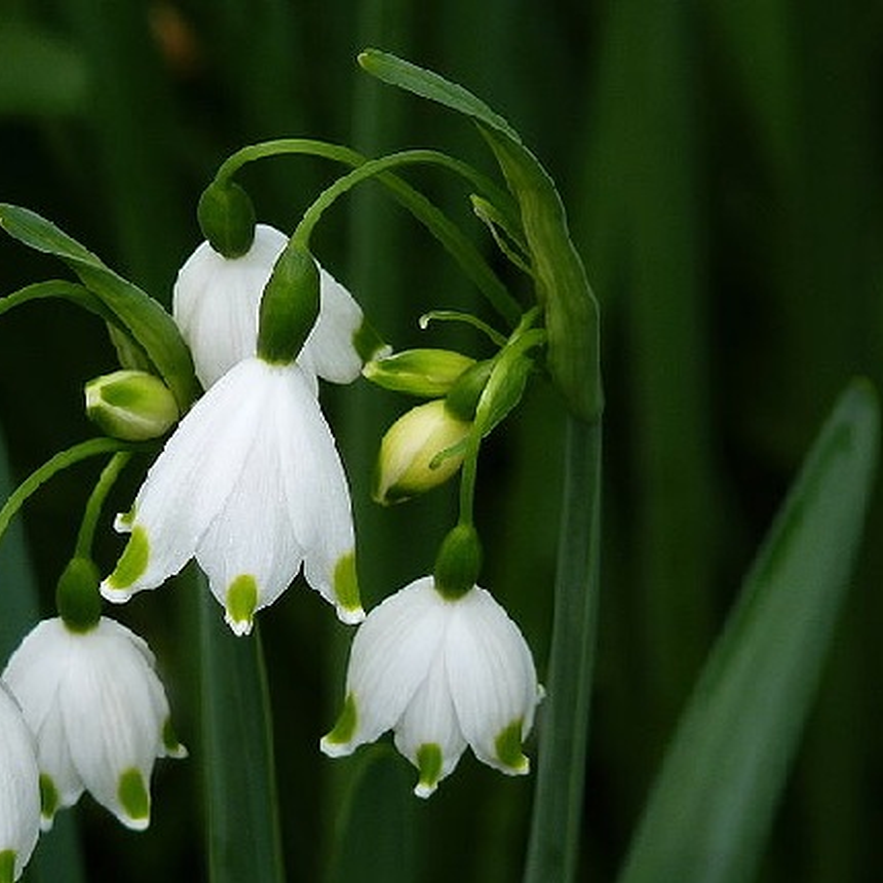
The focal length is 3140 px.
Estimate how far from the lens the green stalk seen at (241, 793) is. 0.256 m
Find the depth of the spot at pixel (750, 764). 0.275 m
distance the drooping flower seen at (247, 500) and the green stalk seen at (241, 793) 0.044 m
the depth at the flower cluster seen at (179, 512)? 0.220 m
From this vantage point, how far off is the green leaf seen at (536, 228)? 0.235 m
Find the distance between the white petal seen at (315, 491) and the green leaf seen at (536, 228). 0.030 m
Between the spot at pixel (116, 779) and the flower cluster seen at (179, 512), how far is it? 0.032 m
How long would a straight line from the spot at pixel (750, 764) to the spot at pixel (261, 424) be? 0.075 m
